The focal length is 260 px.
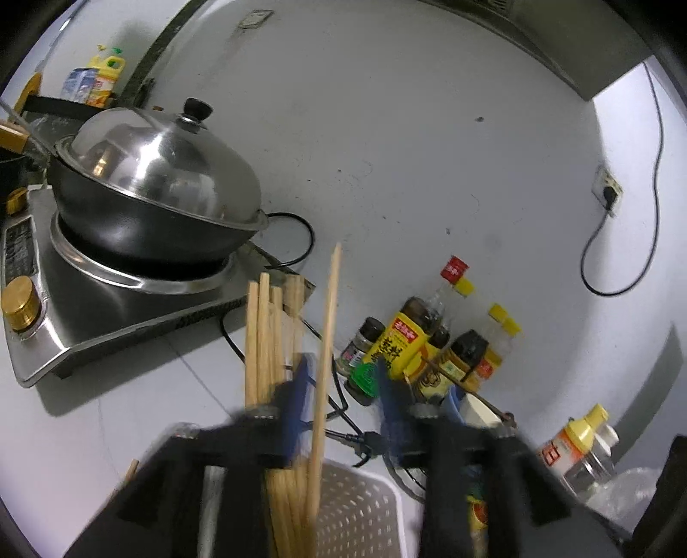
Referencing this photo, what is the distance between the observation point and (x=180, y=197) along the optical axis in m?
0.192

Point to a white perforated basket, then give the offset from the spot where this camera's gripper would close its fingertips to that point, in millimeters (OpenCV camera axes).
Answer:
(365, 507), offset (17, 109, 3)

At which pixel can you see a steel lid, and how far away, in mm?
(159,172), 174 mm

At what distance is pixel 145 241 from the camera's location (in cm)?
18.1

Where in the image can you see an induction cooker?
(99, 301)

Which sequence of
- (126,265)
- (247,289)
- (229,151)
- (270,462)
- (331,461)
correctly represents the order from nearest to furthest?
(270,462) → (331,461) → (126,265) → (229,151) → (247,289)

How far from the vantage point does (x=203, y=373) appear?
0.887ft

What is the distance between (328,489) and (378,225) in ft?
1.381

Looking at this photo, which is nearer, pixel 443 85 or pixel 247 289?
pixel 247 289

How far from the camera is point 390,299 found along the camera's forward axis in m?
0.484

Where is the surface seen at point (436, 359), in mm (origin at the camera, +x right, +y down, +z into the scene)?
(165, 113, 421)

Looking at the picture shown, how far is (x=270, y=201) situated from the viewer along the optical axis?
50.4 centimetres

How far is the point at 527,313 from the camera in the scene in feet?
1.381

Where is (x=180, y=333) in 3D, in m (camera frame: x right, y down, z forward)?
(-0.210, 0.053, 0.299)

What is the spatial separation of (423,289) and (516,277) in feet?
0.616

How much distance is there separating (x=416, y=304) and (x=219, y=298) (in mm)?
258

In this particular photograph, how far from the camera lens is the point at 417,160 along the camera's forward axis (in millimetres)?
426

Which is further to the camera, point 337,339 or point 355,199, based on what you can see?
point 337,339

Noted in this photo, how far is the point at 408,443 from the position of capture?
0.072 meters

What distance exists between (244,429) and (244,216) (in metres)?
0.247
